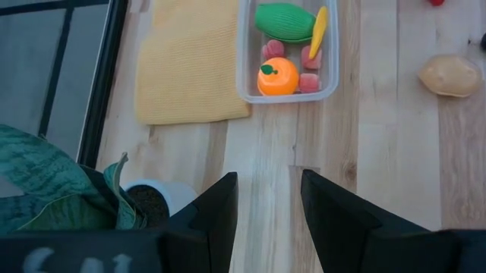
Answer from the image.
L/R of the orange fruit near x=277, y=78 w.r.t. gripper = right
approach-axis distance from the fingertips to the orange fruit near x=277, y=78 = 21.1 cm
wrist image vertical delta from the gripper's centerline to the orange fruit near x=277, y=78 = up by 2.3 cm
